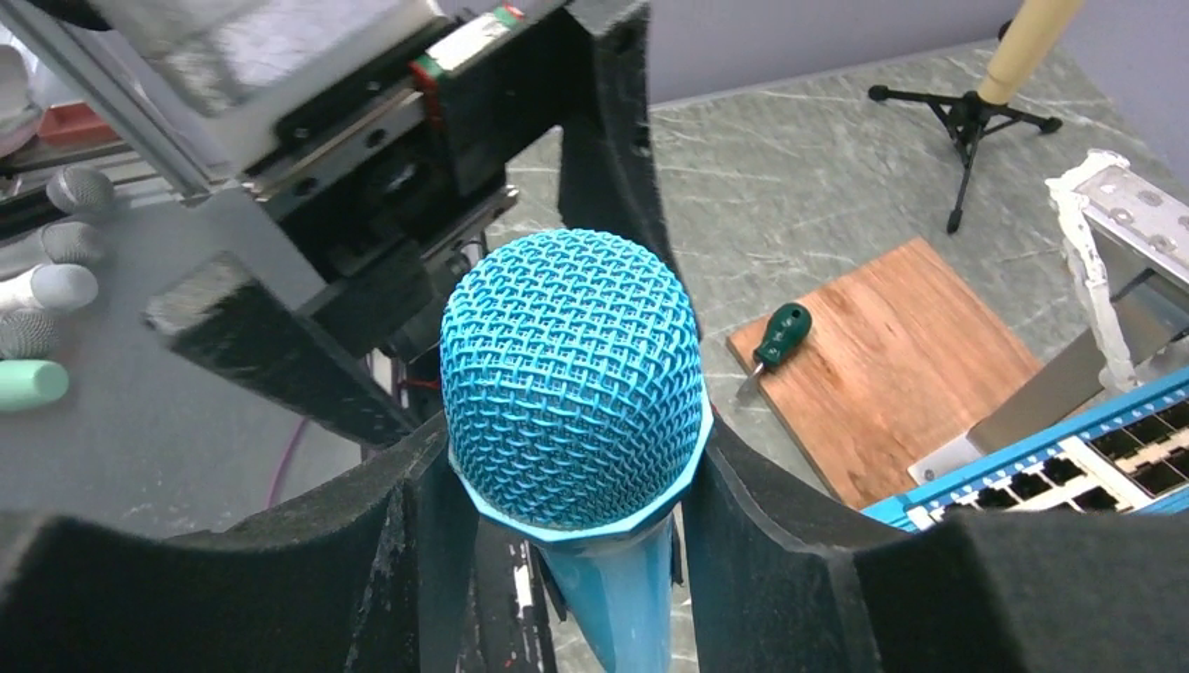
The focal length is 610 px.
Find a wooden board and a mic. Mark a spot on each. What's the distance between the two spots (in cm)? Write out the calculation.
Wooden board: at (910, 361), depth ≈ 52.8 cm
Mic: at (55, 288), depth ≈ 57.8 cm
Difference across the image ≈ 79.7 cm
Depth difference = 57.8 − 52.8 = 5.0 cm
Straight-line distance = √(difference across the image² + depth difference²) = √(79.7² + 5.0²) = 79.9 cm
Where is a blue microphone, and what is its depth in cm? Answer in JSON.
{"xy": [579, 419], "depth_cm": 8.7}
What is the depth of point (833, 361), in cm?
53.2
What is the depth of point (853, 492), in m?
0.481
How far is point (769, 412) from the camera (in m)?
0.525
